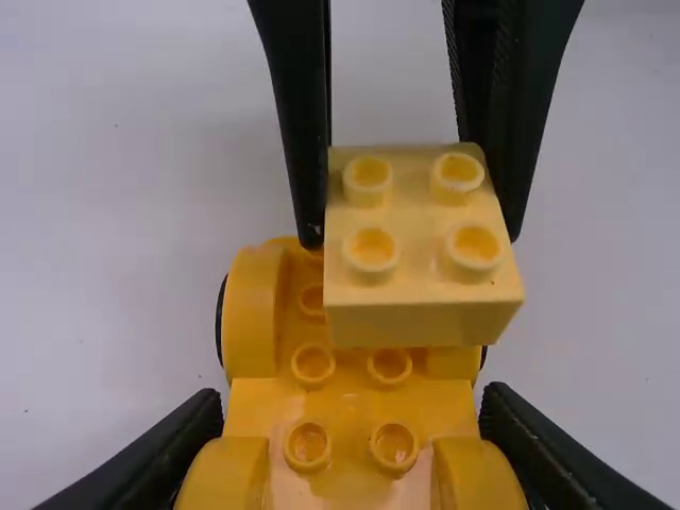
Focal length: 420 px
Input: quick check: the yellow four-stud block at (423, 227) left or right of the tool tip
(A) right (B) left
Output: A
